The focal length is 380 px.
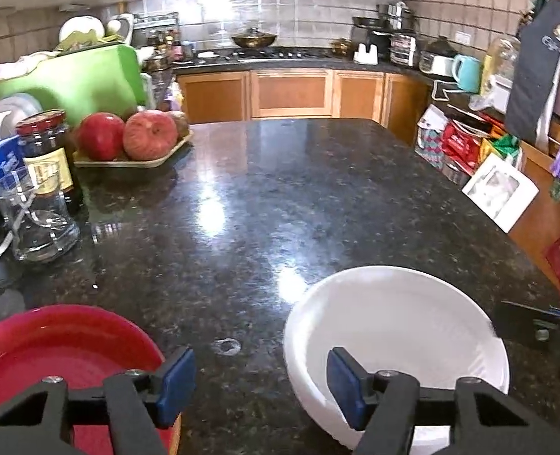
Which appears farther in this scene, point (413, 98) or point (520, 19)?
point (413, 98)

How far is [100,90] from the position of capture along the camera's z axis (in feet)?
2.003

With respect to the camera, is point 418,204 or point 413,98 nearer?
point 418,204

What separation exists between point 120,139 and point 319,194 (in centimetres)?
30.1

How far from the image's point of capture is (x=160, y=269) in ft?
1.112

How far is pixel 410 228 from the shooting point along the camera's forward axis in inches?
16.15

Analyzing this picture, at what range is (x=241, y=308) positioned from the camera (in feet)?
0.984

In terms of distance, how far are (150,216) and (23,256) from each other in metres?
0.154

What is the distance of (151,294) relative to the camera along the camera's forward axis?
310 millimetres

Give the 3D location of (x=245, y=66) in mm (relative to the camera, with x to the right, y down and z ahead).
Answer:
(-223, -1097, 2385)

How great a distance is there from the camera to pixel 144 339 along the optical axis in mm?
227

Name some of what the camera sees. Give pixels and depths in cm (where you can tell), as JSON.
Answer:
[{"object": "red plate", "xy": [46, 358], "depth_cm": 22.7}, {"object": "dark jar", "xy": [49, 151], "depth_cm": 36.8}, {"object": "glass pitcher", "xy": [39, 221]}, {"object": "white bowl", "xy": [400, 338], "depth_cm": 22.1}, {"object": "black granite counter", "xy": [258, 221], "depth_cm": 41.1}]

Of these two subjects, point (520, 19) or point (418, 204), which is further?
point (520, 19)

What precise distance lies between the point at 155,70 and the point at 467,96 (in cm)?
192.8

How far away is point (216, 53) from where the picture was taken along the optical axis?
2625mm

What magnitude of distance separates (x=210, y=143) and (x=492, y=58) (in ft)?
6.126

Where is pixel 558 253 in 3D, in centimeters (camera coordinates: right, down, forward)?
(116.1, 7.2, 124.8)

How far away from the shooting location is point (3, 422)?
0.199 feet
